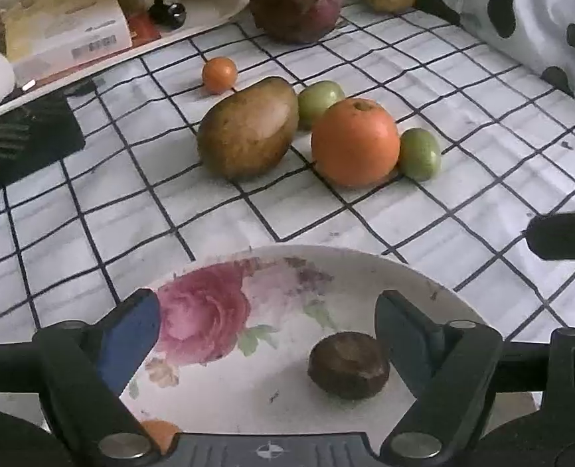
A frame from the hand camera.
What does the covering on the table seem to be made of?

Fabric, it seems

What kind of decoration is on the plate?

It has pink flowers with green leaves on a pale background.

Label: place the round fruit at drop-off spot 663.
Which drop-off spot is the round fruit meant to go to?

It is meant to go to drop-off spot 663.

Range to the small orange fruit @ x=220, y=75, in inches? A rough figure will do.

14

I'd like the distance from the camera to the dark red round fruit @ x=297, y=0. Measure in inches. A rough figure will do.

14

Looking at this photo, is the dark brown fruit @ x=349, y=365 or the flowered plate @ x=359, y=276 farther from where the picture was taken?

flowered plate

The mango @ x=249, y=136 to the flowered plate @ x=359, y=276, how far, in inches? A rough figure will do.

4

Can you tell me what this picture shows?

A gripper with dark fingers is over a flowered plate holding a dark round item, with several fruit-like items on a black-and-white checked cloth behind it.

